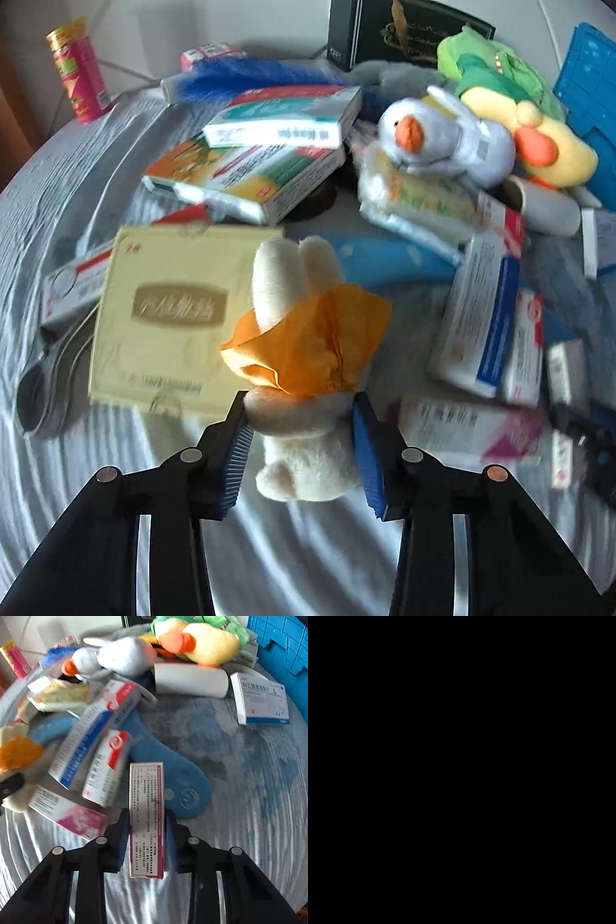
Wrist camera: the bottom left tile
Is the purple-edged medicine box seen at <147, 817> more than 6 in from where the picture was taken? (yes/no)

No.

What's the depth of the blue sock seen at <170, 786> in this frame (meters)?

About 0.130 m from the camera.

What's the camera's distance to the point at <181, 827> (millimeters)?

92 mm or so.

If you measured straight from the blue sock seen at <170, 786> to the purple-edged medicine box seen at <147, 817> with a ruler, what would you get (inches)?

Around 1.5 in, point to point.

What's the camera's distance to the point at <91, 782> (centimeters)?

Maybe 12.3 cm.

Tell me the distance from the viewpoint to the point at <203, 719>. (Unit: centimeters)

That's 16.9 cm.

